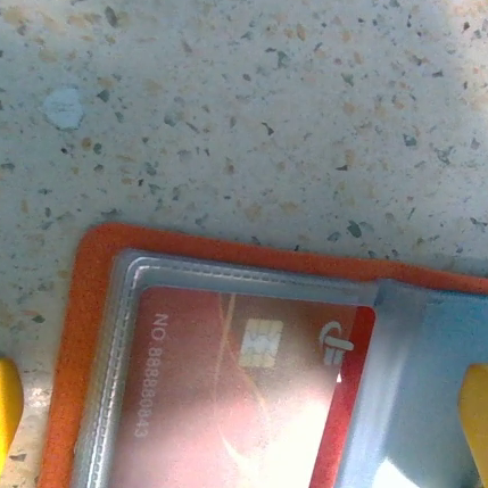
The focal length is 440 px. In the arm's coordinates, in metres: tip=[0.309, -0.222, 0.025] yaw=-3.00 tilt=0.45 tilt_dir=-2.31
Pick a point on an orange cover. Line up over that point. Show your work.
Orange cover: at (105, 240)
Spot straight below the gripper: (224, 364)
Gap right in the image ≈ -0.024 m
Gap up in the image ≈ 0.030 m
Image right, in the arm's axes = (cos(yaw), sin(yaw)) = (cos(-3.00), sin(-3.00)) = (-0.990, -0.141)
Image up, in the arm's axes = (-sin(yaw), cos(yaw)) = (0.141, -0.990)
Move = gap right × image right + gap up × image up = -0.024 × (-0.990, -0.141) + 0.030 × (0.141, -0.990) = (0.028, -0.026) m
New position = tip + move = (0.309, -0.222) + (0.028, -0.026) = (0.337, -0.248) m
Length of the move = √(0.028² + (-0.026)²) = 0.038 m
Lined up before moving (within 0.02 m)? 0.038 ≥ 0.02, so no
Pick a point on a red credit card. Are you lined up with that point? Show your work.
Red credit card: at (231, 412)
Spot straight below the gripper: (224, 364)
Gap right in the image ≈ 0.002 m
Gap up in the image ≈ -0.013 m
Image right, in the arm's axes = (cos(yaw), sin(yaw)) = (cos(-3.00), sin(-3.00)) = (-0.990, -0.141)
Image up, in the arm's axes = (-sin(yaw), cos(yaw)) = (0.141, -0.990)
Move = gap right × image right + gap up × image up = 0.002 × (-0.990, -0.141) + (-0.013) × (0.141, -0.990) = (-0.004, 0.013) m
New position = tip + move = (0.309, -0.222) + (-0.004, 0.013) = (0.305, -0.209) m
Length of the move = √((-0.004)² + 0.013²) = 0.014 m
Lined up (within 0.02 m)? 0.014 < 0.02, so yes
